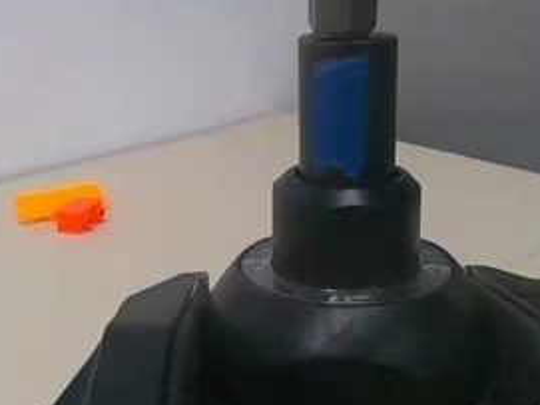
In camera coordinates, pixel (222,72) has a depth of 79 centimetres.
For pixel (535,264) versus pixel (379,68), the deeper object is pixel (535,264).
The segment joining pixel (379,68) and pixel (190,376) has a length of 4 centimetres.
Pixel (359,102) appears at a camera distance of 8 centimetres.
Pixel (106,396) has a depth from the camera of 7 centimetres.
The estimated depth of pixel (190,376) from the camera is 8 centimetres.
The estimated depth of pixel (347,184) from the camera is 8 centimetres.
